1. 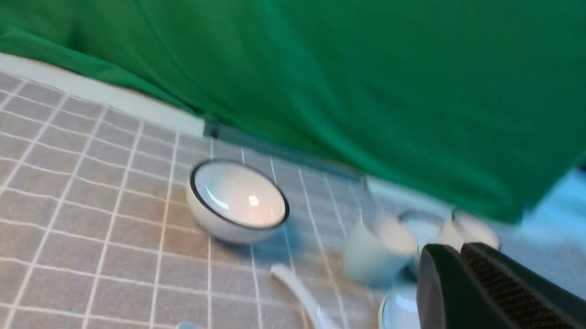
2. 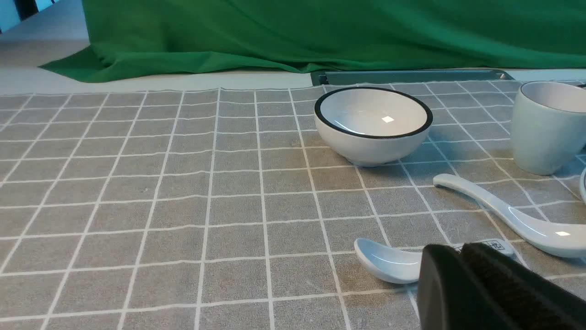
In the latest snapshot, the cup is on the right.
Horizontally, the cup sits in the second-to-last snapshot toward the right.
